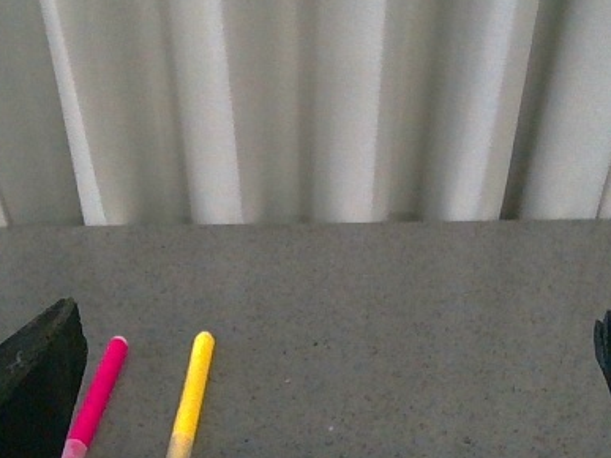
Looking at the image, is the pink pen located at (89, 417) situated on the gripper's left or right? left
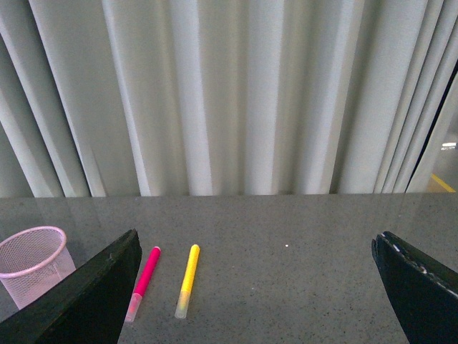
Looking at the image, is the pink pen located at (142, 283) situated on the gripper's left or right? left
